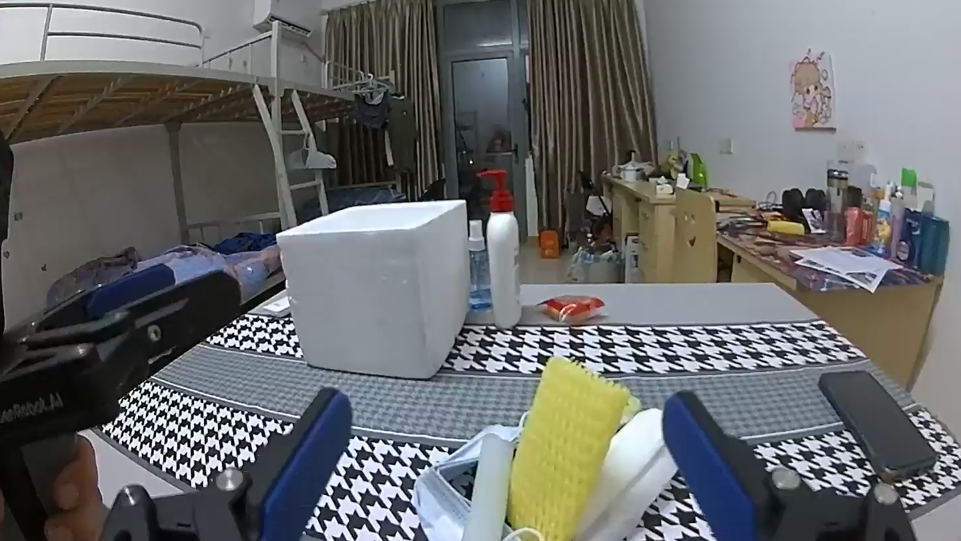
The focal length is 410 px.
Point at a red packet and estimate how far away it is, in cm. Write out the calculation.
Pixel: (572, 306)
Endpoints: (543, 309), (600, 309)
Span in pixels = 600 - 543 = 57 px
True span ≈ 7.6 cm
Depth = focal length * true span / span in pixels = 410 * 7.6 / 57 = 54.7 cm
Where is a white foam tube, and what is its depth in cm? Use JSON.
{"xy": [485, 512], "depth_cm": 21.2}
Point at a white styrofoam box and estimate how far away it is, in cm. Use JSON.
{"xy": [378, 285], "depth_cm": 37.5}
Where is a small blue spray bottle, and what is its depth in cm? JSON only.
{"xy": [478, 265], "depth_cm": 57.0}
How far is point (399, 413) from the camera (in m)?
0.348
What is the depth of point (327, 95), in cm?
236.3
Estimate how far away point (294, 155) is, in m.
1.978
